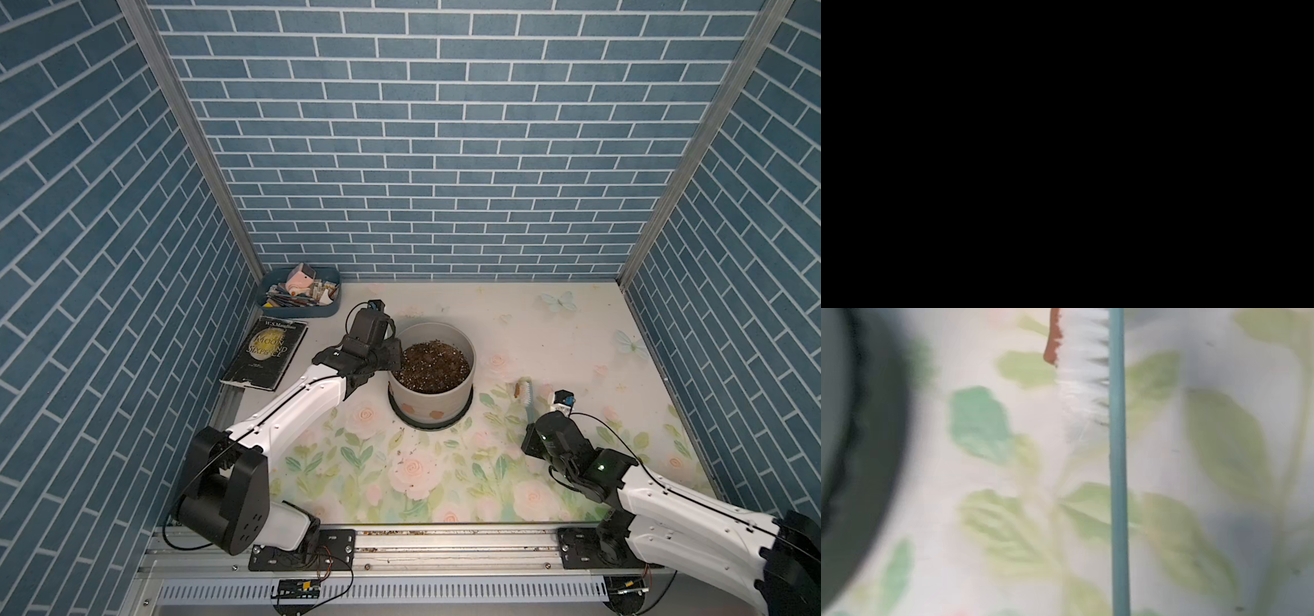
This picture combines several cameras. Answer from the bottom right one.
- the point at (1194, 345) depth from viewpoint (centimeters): 15.1
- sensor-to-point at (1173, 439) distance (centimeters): 14.9
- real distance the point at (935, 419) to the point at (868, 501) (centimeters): 4.9
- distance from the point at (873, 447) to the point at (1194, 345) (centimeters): 16.4
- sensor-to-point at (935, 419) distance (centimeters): 21.1
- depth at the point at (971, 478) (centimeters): 19.3
